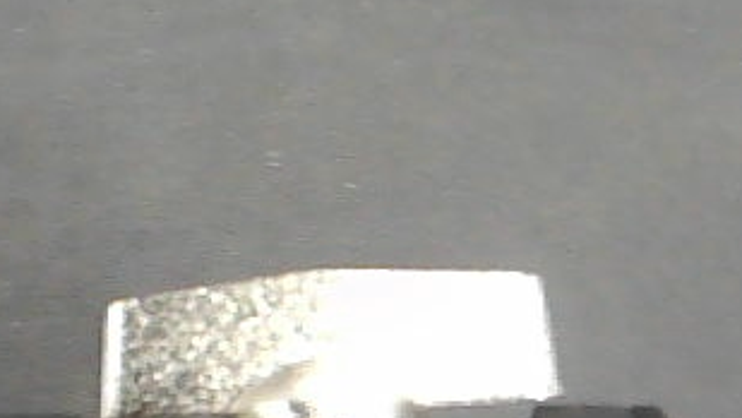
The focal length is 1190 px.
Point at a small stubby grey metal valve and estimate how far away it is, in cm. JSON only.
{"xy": [313, 359], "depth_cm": 12.8}
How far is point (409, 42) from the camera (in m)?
0.572
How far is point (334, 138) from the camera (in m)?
0.540
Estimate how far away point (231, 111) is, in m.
0.552
